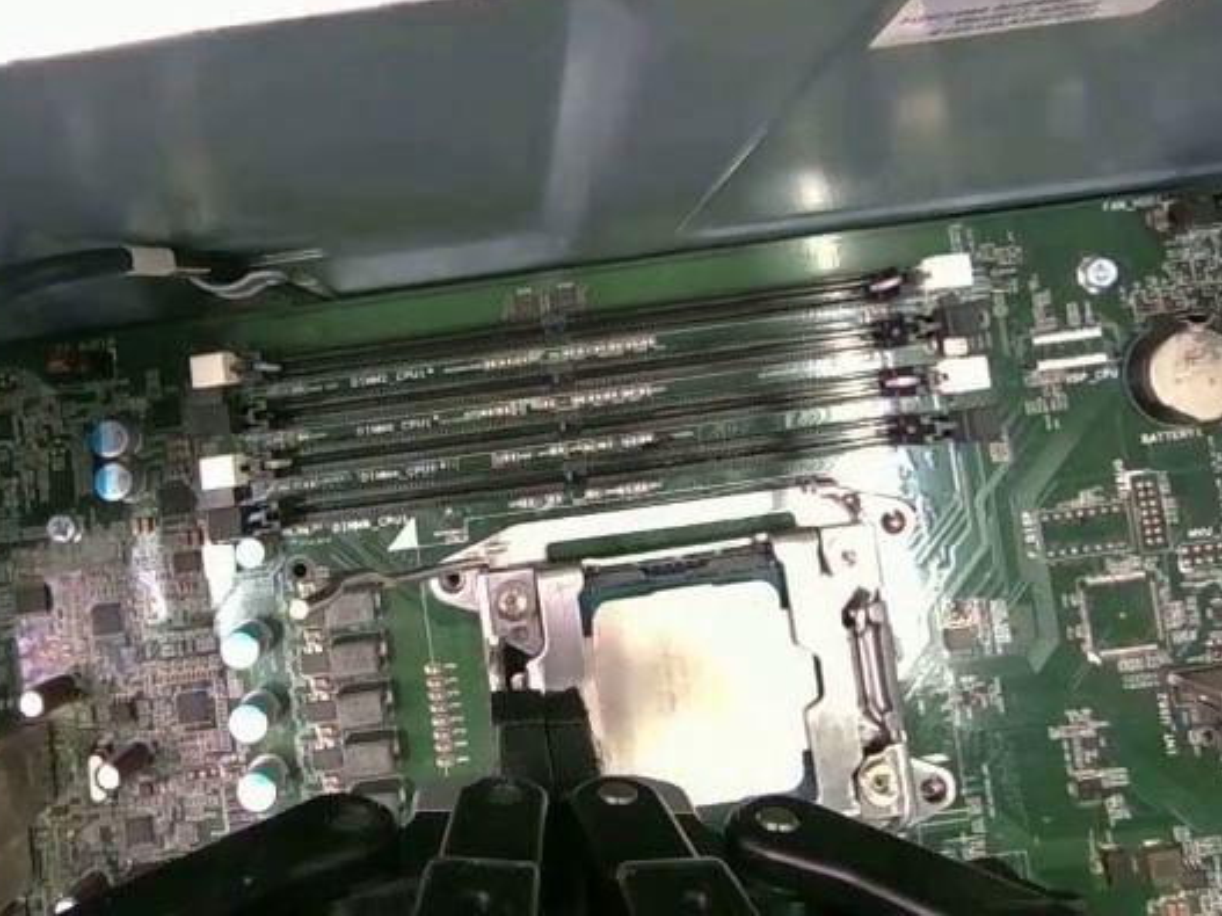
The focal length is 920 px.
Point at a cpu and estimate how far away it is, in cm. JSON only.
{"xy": [701, 673], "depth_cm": 18.5}
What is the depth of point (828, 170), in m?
0.151
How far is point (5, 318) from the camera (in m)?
0.177
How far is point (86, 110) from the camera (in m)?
0.096
